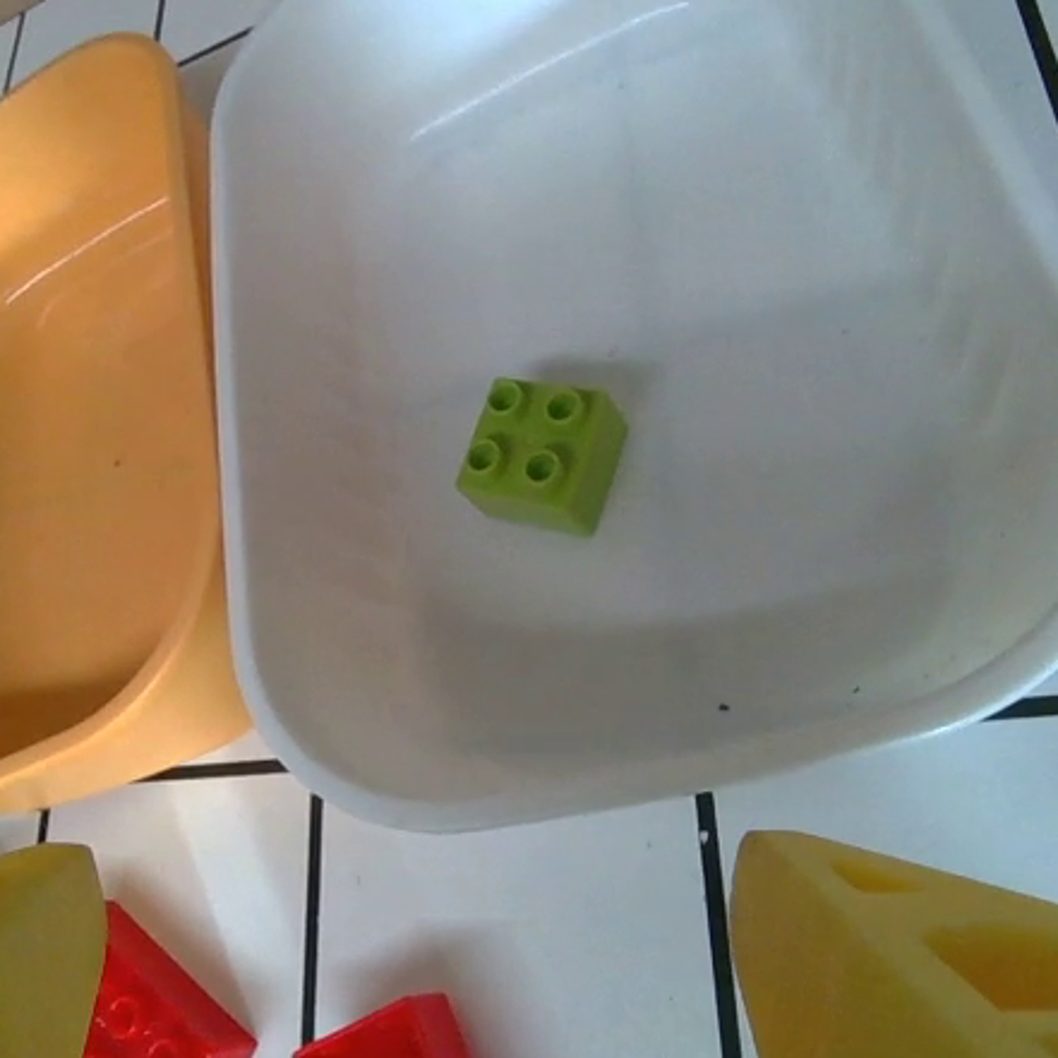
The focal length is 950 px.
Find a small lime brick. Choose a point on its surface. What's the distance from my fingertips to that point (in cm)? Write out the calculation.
Where the fingertips would meet: pixel (411, 890), depth ≈ 9.3 cm
Small lime brick: pixel (543, 457), depth ≈ 22.6 cm
Ahead = object depth − fingertip depth = 22.6 − 9.3 = 13.3 cm
Right of the fingertips ≈ 3.4 cm
Down from the fingertips ≈ -5.4 cm
Straight-line distance = √(ahead² + right² + down²) = √(13.3² + 3.4² + (-5.4)²) = 14.8 cm
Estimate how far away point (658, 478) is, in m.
0.234
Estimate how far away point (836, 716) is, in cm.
19.7
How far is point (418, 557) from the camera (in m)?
0.255
